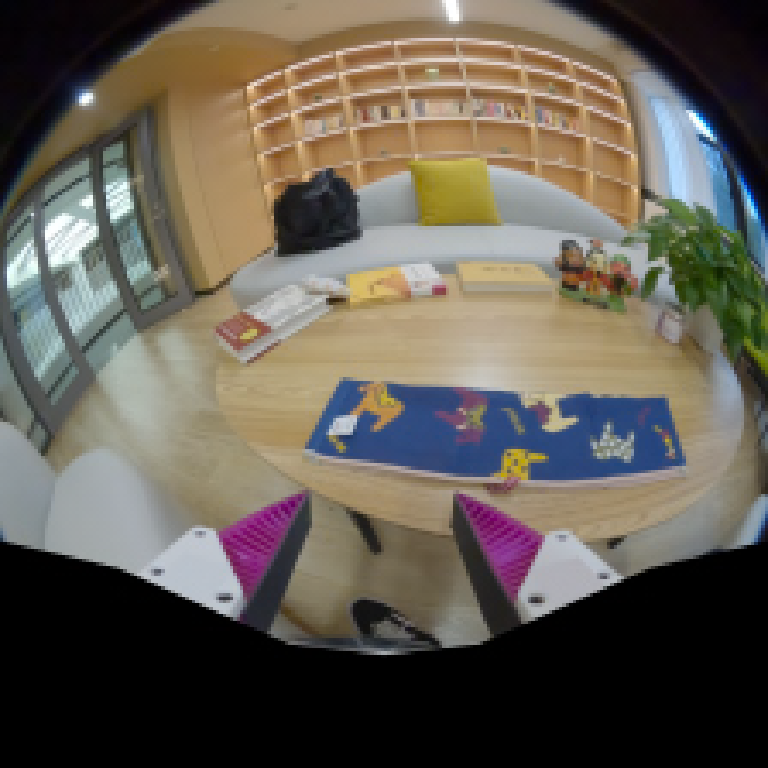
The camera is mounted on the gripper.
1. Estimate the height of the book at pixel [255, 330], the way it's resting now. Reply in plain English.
I'd say 0.041 m.
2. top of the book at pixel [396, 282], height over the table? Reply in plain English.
Its top is 0.024 m up.
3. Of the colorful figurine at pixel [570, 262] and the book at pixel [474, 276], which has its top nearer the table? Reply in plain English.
The book is less tall.
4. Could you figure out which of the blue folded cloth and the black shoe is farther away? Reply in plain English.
Farther: the black shoe
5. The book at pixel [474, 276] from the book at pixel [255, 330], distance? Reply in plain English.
~0.456 m
